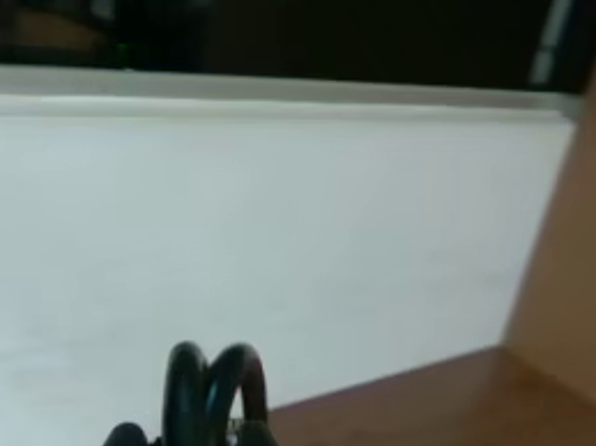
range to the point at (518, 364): 1158 mm
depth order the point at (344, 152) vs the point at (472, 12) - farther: the point at (472, 12)
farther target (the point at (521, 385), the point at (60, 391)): the point at (521, 385)
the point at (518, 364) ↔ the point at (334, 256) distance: 453 mm
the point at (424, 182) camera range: 906 mm
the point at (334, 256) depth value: 846 mm
